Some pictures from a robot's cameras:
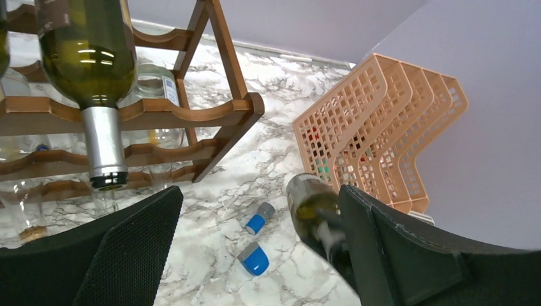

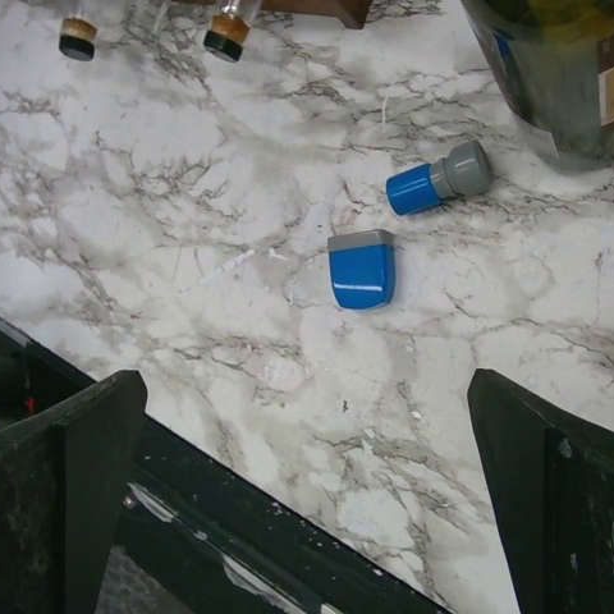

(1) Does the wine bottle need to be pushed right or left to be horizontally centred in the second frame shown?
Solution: left
